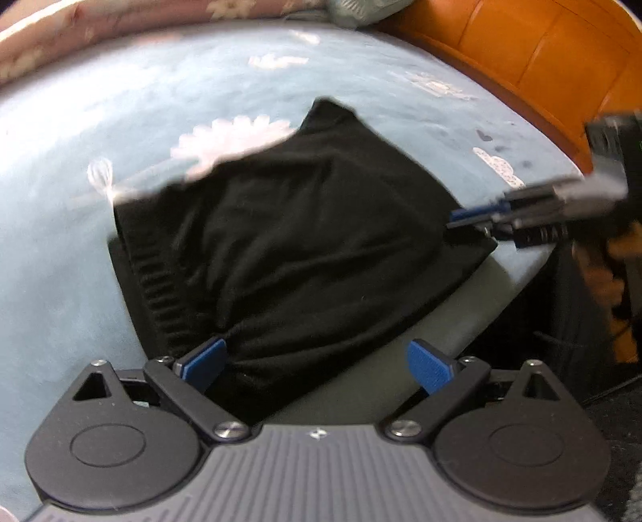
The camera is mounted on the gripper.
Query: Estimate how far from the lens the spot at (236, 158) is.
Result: approximately 227 mm
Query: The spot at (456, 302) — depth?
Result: approximately 228 mm
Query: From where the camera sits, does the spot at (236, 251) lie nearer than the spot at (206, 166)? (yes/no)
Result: yes
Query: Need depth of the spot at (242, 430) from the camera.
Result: approximately 63 mm
